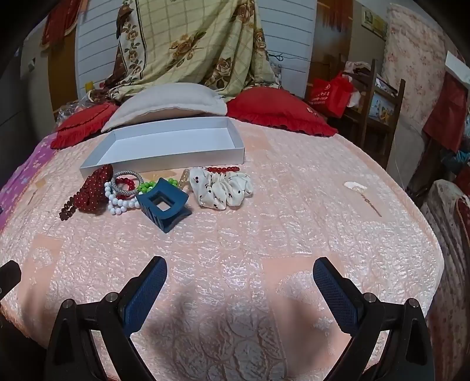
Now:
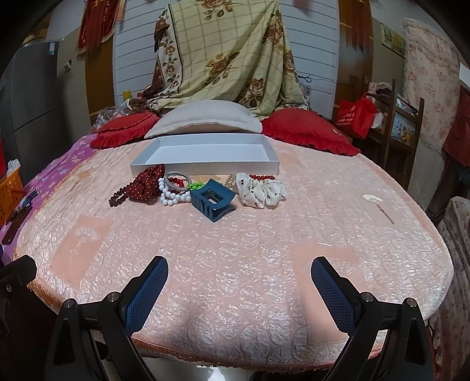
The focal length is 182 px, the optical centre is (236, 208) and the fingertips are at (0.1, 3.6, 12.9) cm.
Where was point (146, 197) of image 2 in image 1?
[92, 208]
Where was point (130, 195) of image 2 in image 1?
[78, 206]
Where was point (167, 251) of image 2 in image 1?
[115, 276]
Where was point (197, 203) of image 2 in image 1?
[146, 211]
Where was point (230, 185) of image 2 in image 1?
[184, 184]
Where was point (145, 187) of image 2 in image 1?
[89, 196]
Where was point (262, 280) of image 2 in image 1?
[225, 310]
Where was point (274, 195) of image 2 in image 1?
[237, 193]
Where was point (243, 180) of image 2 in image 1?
[198, 178]
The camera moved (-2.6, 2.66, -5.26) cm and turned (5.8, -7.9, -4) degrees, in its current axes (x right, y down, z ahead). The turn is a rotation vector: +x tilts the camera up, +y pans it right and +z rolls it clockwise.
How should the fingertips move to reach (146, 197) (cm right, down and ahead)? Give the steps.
In image 1: (92, 208)
Lens distortion: too large to triangulate
Estimated depth ≈ 27.8 cm
Right of the camera ≈ -15.2 cm
Down from the camera ≈ -1.8 cm
Offset = (right, down, depth) − fingertips = (-15.2, -1.8, 27.8) − (0.1, 3.6, 12.9) = (-15.3, -5.4, 14.9) cm
Is that point where the fingertips would close? no
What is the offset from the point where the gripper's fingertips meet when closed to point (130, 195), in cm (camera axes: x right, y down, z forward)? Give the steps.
In image 1: (78, 206)
Lens distortion: too large to triangulate
Estimated depth ≈ 28.9 cm
Right of the camera ≈ -19.2 cm
Down from the camera ≈ -2.4 cm
Offset = (right, down, depth) − fingertips = (-19.2, -2.4, 28.9) − (0.1, 3.6, 12.9) = (-19.3, -6.0, 16.0) cm
Is that point where the fingertips would close? no
